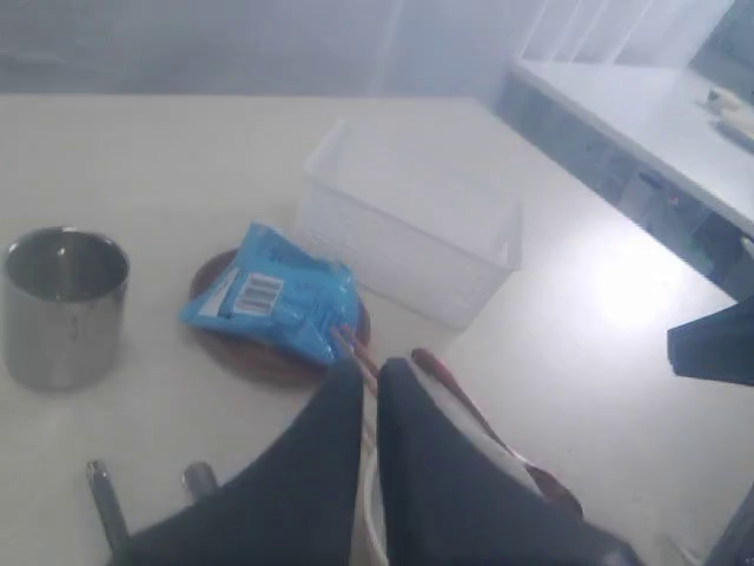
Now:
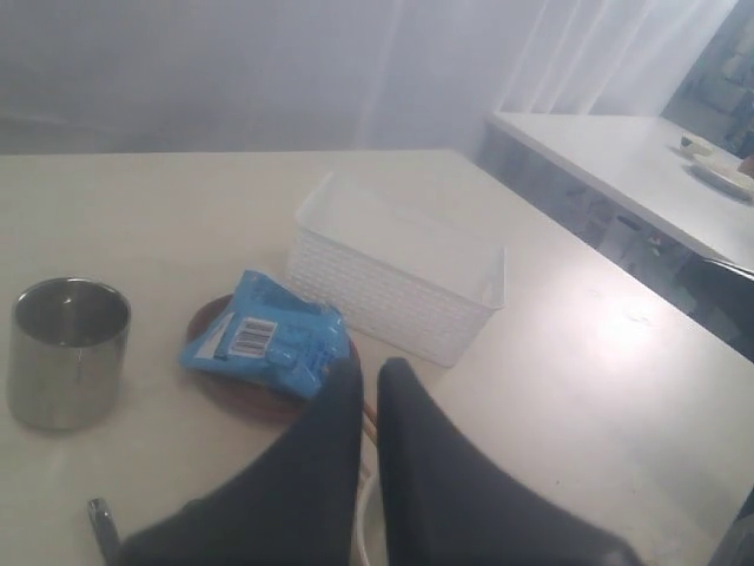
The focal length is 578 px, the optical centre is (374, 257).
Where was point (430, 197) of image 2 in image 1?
[446, 149]
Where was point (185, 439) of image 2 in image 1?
[187, 398]
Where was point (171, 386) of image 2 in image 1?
[173, 342]
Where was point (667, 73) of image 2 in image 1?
[698, 23]
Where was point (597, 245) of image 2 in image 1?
[617, 204]
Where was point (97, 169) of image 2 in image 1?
[98, 110]
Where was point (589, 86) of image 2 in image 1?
[616, 34]
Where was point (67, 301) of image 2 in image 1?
[61, 252]
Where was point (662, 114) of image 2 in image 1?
[689, 67]
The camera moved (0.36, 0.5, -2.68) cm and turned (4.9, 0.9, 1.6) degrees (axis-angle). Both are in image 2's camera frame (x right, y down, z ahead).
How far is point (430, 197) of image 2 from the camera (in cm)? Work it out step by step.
In image 1: (446, 149)
Lens distortion: small
Without the rotation = (446, 149) rotated by (-4.9, -0.9, -1.6) degrees = (434, 198)
Parallax in x = 434 − 430 = 4 px, too small to triangulate
Depth by eye ≈ 93.1 cm
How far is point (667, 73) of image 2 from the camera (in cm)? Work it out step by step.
In image 1: (698, 23)
Lens distortion: small
Without the rotation = (698, 23) rotated by (-4.9, -0.9, -1.6) degrees = (671, 72)
Parallax in x = 671 − 667 = 4 px, too small to triangulate
Depth by eye ≈ 209.1 cm
